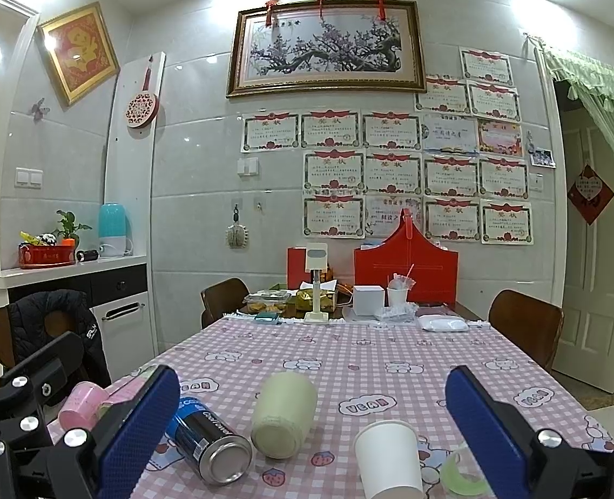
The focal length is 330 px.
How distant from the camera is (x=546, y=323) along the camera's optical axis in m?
0.77

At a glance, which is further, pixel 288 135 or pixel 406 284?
pixel 288 135

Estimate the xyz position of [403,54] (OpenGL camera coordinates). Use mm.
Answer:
(468, 972, -1397)

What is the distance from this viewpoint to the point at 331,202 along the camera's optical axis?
1.50 meters

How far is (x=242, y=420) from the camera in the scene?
0.43 metres

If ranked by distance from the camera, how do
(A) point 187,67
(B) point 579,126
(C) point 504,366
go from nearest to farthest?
(C) point 504,366, (A) point 187,67, (B) point 579,126

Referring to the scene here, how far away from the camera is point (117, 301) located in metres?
1.40

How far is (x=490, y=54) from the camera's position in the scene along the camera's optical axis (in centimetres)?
133.0

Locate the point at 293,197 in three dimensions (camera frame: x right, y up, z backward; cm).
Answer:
(-6.2, 23.8, -153.1)

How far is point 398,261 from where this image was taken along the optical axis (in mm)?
1257

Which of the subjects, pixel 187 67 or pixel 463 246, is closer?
pixel 463 246

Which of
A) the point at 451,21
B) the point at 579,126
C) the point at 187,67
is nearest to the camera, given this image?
the point at 451,21

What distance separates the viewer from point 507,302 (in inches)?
40.58

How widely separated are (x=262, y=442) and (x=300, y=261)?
1058 millimetres

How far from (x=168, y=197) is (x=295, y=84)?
86.8 cm

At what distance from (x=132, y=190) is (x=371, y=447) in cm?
178.5

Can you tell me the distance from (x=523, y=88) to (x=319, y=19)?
1.11 m

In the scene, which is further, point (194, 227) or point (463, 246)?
point (194, 227)

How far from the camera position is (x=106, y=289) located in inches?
52.43

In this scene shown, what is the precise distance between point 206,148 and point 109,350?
109.8cm

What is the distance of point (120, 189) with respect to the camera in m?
1.65

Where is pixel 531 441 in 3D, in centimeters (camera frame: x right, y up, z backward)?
(5.8, -4.9, -6.1)

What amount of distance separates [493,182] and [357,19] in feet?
3.52
